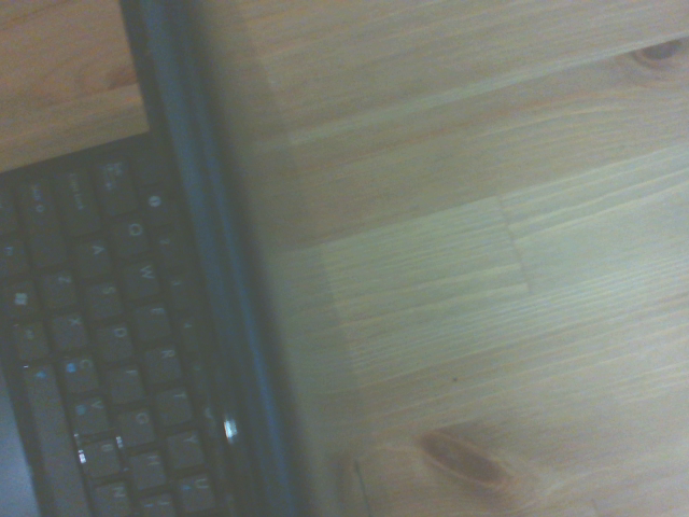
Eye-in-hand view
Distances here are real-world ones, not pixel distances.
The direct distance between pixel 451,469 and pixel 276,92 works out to 186 millimetres.
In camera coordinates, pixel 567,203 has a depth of 293 millimetres.
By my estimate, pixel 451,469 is 289 millimetres from the camera.
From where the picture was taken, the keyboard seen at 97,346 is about 287 millimetres away.
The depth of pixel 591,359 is 291 millimetres.
